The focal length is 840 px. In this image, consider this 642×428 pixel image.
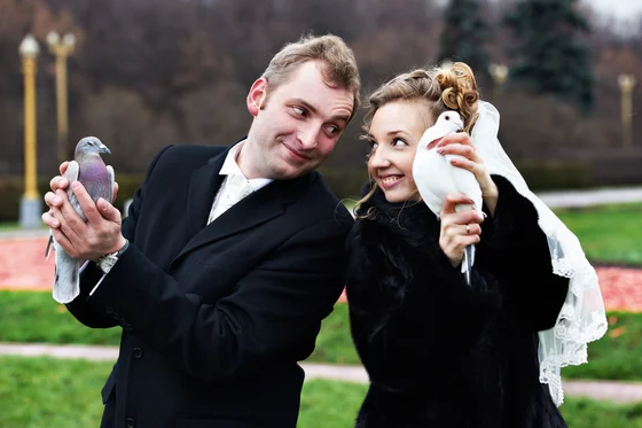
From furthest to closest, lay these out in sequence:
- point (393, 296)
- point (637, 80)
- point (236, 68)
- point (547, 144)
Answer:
point (637, 80), point (236, 68), point (547, 144), point (393, 296)

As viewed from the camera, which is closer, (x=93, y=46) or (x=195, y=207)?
(x=195, y=207)

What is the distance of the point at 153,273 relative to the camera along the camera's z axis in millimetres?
2121

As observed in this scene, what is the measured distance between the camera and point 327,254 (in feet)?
7.89

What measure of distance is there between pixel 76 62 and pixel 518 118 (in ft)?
69.1

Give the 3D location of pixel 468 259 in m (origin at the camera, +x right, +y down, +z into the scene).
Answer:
(0.39, 0.12, 2.24)

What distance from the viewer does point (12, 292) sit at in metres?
9.73

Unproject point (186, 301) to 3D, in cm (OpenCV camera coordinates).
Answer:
(-34, 22, 213)

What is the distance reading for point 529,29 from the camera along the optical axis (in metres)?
43.0

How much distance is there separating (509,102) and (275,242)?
36.1 meters

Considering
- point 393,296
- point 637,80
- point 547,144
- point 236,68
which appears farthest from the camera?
point 637,80

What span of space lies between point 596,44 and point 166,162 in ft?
203

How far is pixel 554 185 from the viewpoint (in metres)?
34.2

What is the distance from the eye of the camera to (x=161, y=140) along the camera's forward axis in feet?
107

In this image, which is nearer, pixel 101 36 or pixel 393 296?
pixel 393 296

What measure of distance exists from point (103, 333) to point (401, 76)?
581 centimetres

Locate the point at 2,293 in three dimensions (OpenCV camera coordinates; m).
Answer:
(-3.64, 0.90, 9.63)

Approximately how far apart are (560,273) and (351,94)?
778mm

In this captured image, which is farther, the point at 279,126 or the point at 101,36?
the point at 101,36

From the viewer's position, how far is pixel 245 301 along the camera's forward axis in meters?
2.22

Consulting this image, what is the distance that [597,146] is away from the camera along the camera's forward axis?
43.5m

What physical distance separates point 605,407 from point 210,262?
4030 millimetres

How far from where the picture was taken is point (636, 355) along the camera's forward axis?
675 centimetres
